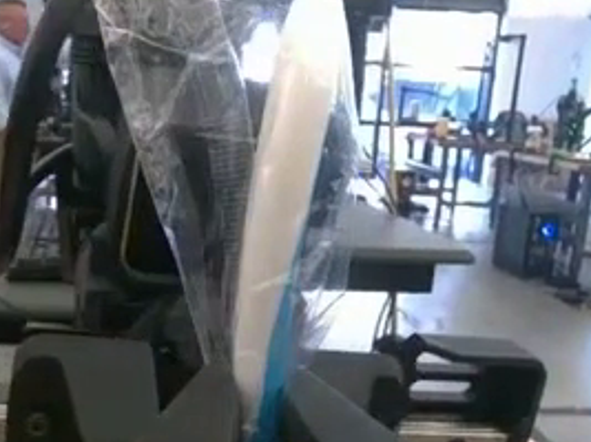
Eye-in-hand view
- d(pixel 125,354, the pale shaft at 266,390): 7 cm.
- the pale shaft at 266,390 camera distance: 10 cm.
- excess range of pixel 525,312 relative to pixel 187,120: 424 cm.
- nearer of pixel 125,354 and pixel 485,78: Pixel 125,354.
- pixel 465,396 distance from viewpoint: 21 cm.
